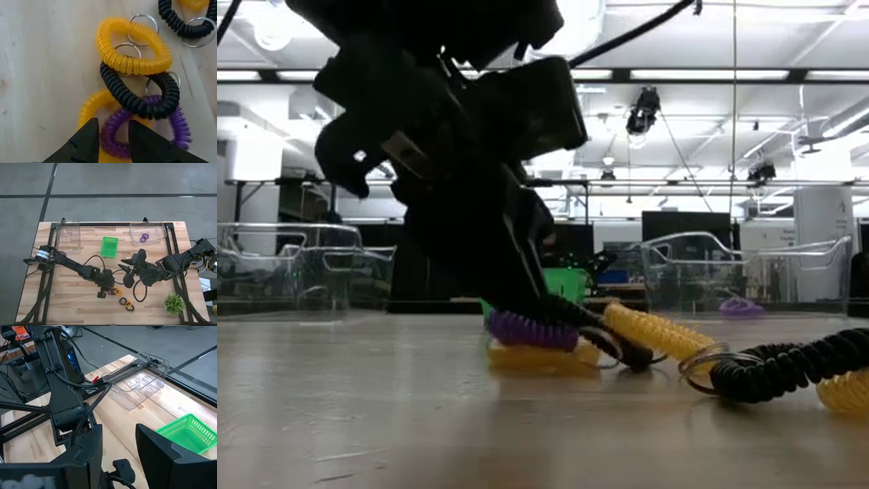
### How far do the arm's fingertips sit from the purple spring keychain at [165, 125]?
About 0.040m from the purple spring keychain at [165, 125].

